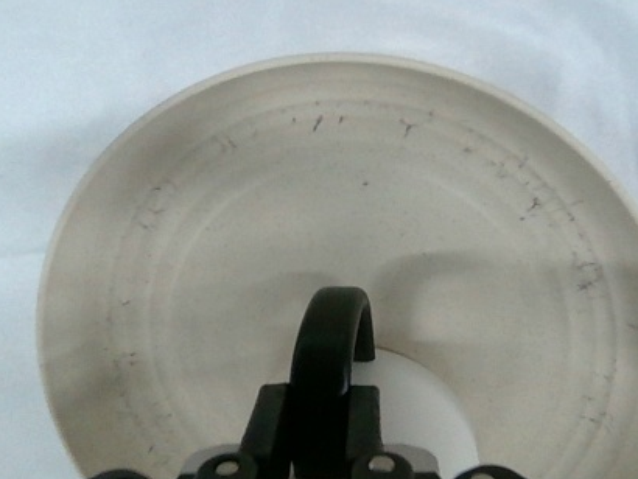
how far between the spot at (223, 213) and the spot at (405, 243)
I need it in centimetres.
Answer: Close to 6.8 cm.
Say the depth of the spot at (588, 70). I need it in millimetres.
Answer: The spot at (588, 70) sits about 192 mm away.
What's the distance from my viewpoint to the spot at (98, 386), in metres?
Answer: Estimated at 0.250 m.
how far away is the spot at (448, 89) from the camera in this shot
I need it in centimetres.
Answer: Looks like 19.7 cm.
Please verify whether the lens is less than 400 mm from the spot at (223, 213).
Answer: Yes
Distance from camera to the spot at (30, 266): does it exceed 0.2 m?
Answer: Yes
